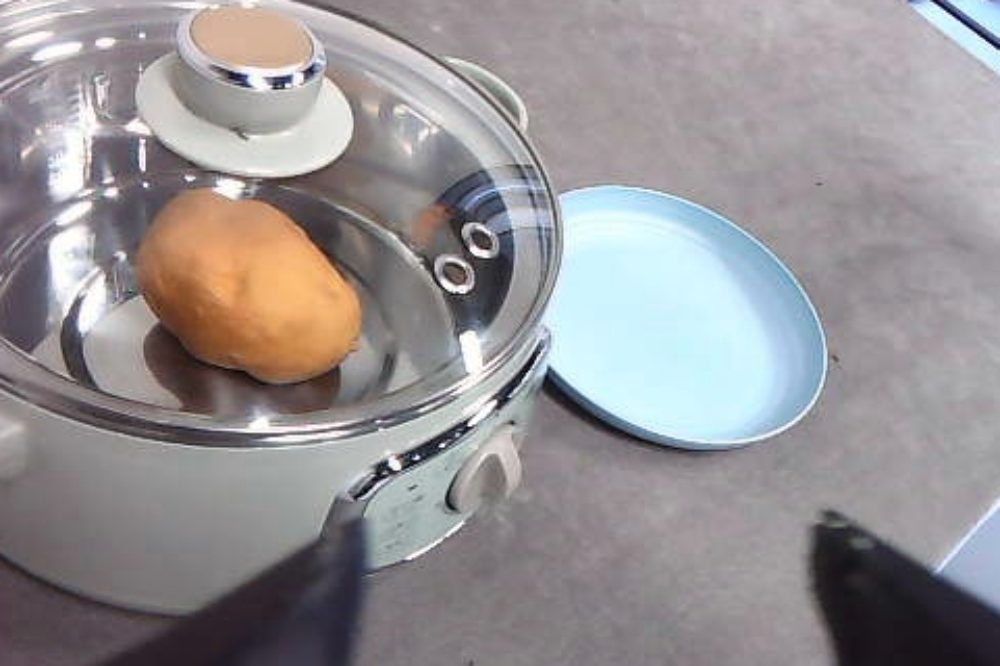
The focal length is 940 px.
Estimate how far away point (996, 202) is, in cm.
79.7
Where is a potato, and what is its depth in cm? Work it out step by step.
Location: (238, 282)
Edge pixels: (166, 205), (322, 373)
Size in pixels = sqrt((322 - 166)^2 + (373 - 205)^2) = 229 px
True size ≈ 8.9 cm
Depth = focal length * true size / size in pixels = 940 * 8.9 / 229 = 36.5 cm
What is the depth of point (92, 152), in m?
0.39
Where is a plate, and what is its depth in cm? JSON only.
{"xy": [691, 342], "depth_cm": 56.4}
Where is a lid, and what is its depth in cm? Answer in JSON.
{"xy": [44, 171], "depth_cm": 37.5}
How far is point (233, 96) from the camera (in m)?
0.30
